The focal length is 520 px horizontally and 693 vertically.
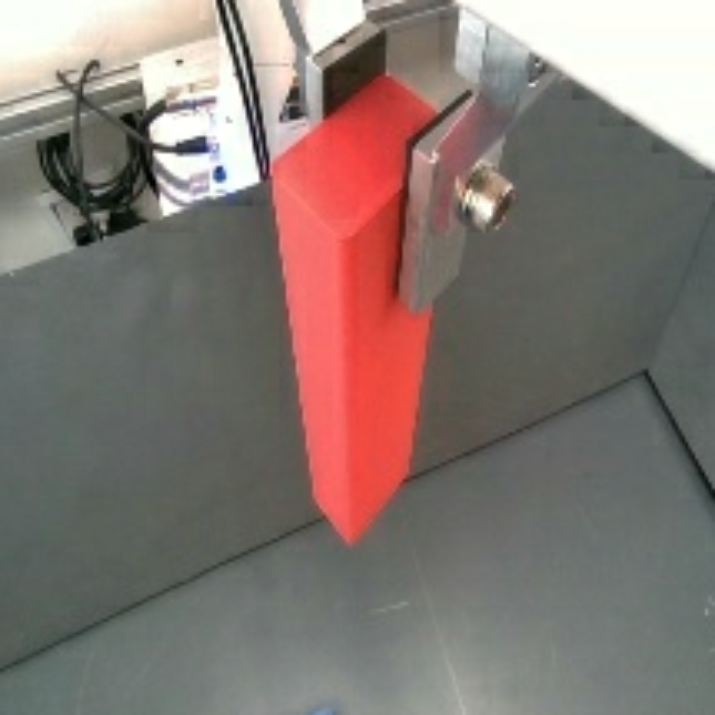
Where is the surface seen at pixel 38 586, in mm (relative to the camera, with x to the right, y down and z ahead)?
(-235, 127, 378)

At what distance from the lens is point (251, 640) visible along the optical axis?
1.305 ft

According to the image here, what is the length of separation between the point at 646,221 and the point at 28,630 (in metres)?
0.546

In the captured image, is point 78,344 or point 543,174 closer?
point 78,344

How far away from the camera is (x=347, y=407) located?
0.167 meters

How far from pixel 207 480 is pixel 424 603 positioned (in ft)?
0.597

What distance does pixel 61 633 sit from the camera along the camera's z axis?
0.391 meters

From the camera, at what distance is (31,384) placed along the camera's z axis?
1.145ft

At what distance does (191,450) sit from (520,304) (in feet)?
0.899

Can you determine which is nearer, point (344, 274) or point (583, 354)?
point (344, 274)

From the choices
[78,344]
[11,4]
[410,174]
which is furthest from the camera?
[11,4]

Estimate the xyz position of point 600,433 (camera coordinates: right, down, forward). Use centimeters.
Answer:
(21.6, 5.1, 46.6)

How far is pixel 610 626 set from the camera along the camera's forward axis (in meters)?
0.401

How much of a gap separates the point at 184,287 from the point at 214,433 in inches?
3.38

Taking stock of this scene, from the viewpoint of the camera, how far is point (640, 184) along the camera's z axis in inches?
16.66

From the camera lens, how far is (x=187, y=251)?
0.360 m

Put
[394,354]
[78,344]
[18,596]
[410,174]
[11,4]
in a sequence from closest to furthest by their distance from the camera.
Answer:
[410,174]
[394,354]
[78,344]
[18,596]
[11,4]

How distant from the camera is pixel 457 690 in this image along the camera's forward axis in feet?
1.261

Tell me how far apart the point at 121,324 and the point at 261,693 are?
8.83 inches

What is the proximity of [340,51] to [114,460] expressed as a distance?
0.321m

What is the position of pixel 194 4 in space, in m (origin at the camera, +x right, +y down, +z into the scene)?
(-0.231, -0.376, 0.723)

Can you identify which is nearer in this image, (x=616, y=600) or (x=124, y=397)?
(x=124, y=397)

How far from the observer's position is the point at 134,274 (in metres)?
0.354
